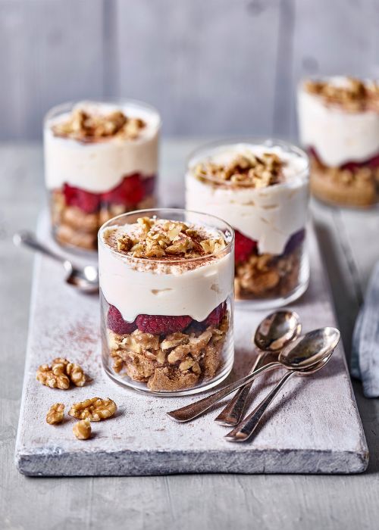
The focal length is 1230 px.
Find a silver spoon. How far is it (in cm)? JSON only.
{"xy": [286, 359], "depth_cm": 68.7}
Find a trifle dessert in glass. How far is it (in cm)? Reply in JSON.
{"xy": [167, 300], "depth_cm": 64.2}
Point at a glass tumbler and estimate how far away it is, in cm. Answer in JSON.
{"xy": [257, 213], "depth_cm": 74.0}
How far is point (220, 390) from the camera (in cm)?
66.5
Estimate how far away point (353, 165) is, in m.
0.947
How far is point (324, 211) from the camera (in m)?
0.948
